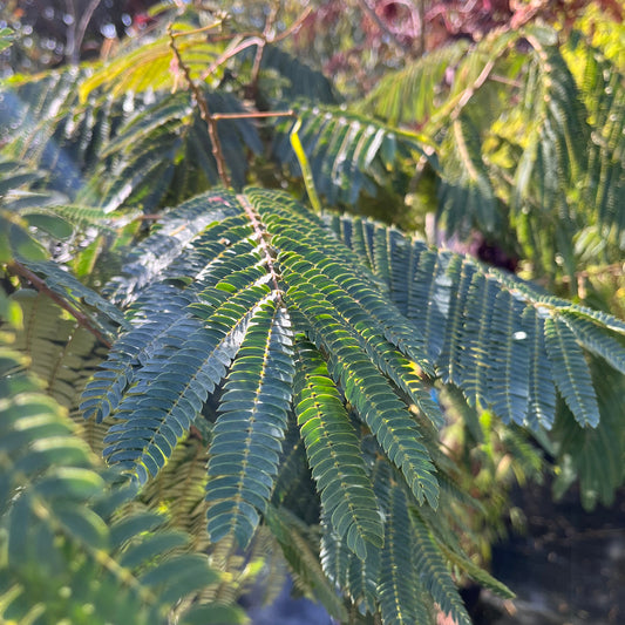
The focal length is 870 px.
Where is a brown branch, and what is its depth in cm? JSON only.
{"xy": [202, 111], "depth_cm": 56.2}
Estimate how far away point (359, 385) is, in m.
0.408
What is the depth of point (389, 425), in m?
0.405
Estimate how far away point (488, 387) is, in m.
0.489
